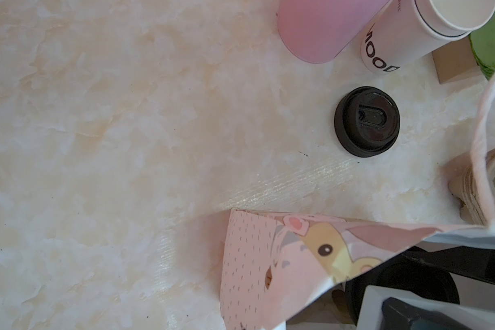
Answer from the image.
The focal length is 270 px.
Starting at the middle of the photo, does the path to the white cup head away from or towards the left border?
Away from

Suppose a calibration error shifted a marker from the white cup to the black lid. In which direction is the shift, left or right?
Left

